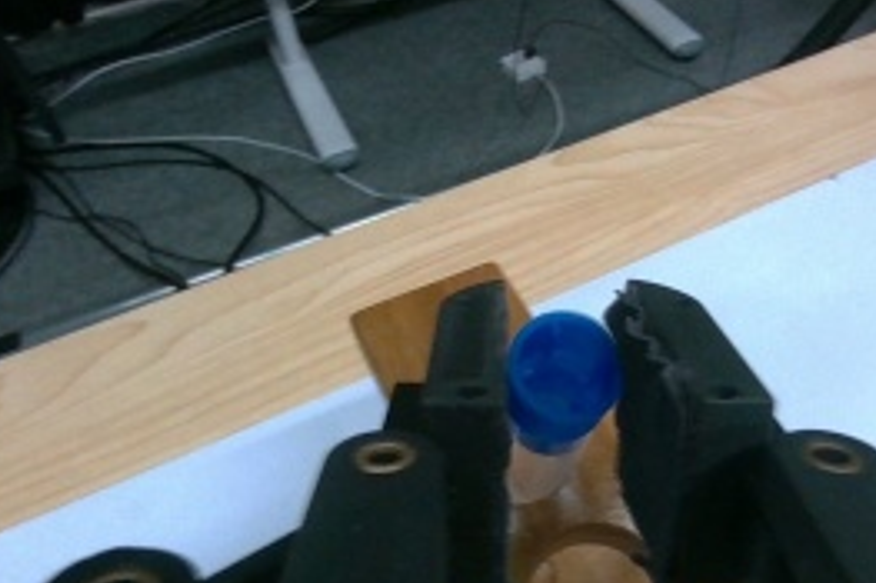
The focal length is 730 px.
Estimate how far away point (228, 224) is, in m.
1.245
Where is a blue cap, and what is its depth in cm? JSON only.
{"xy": [561, 361], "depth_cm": 9.1}
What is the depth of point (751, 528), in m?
0.075
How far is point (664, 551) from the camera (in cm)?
7.9
